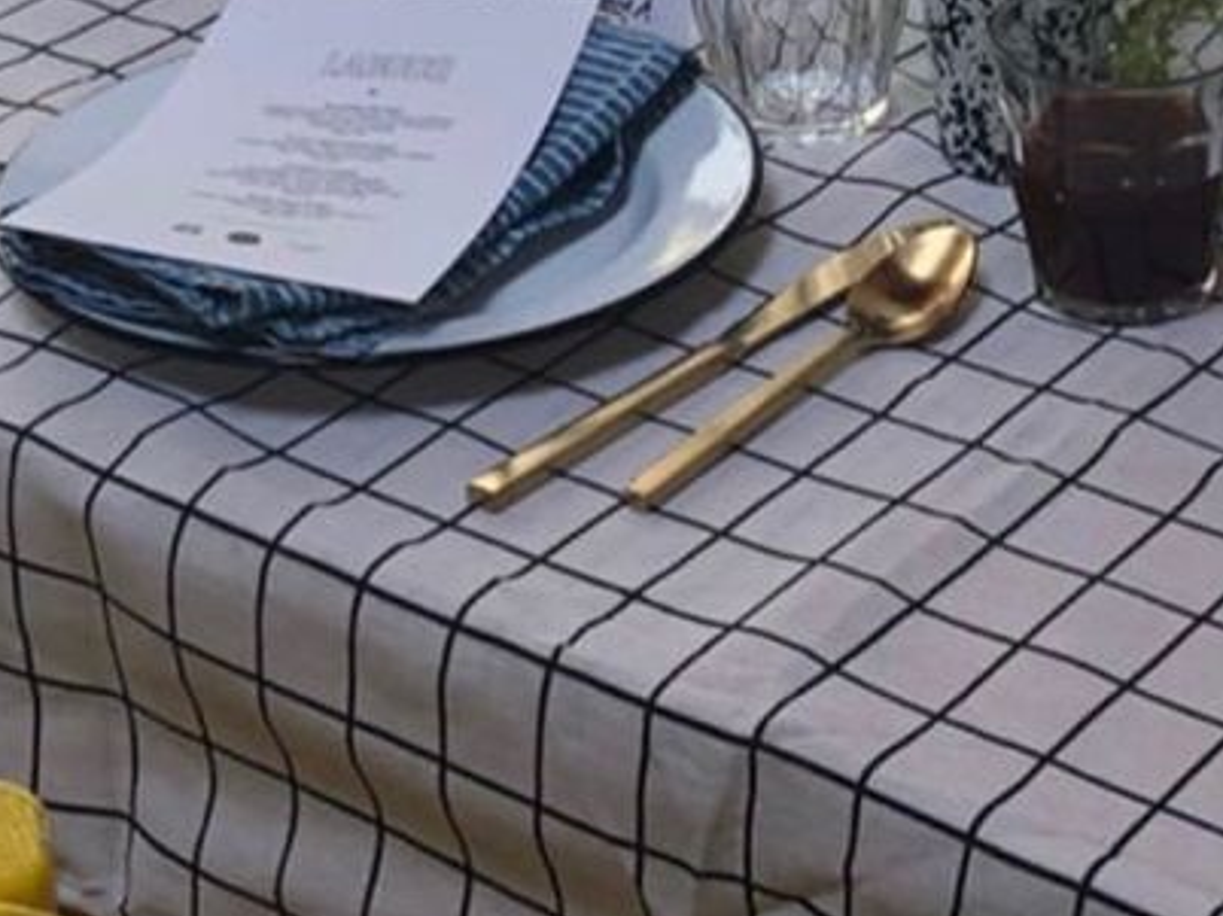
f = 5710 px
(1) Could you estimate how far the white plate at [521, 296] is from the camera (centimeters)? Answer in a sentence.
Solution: From the lens, the white plate at [521, 296] is about 186.7 centimeters away.
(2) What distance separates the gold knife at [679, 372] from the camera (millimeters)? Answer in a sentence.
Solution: Along the camera's viewing axis, the gold knife at [679, 372] is 1834 millimeters out.
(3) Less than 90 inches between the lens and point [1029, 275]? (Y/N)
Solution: Y
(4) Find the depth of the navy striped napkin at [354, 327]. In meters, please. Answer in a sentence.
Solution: The navy striped napkin at [354, 327] is at a depth of 1.840 meters.
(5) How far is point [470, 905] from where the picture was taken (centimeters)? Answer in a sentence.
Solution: The camera sees point [470, 905] at a depth of 172.9 centimeters.
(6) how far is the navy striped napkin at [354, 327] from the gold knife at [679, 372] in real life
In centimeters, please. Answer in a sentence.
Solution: The distance separating the gold knife at [679, 372] and the navy striped napkin at [354, 327] is roughly 10.6 centimeters.
